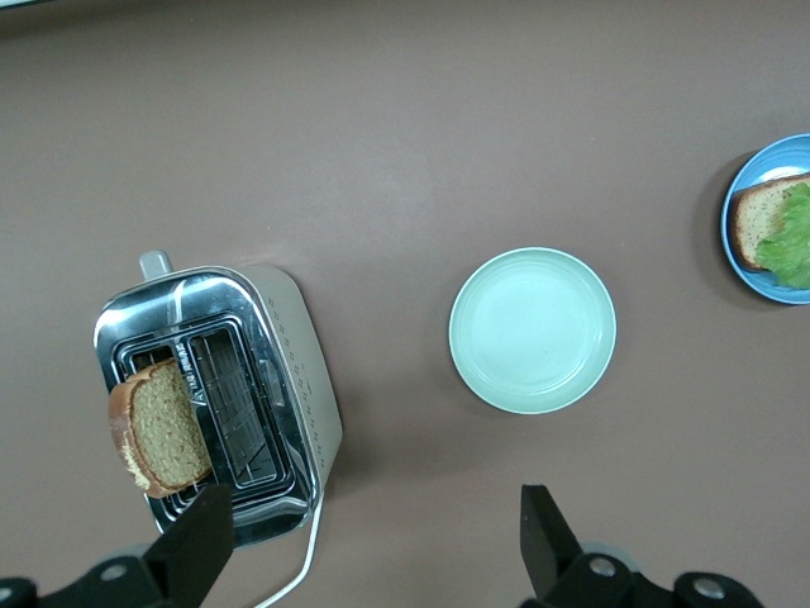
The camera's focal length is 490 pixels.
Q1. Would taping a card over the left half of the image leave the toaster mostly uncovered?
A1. No.

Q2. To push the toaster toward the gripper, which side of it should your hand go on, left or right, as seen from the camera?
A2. Left.

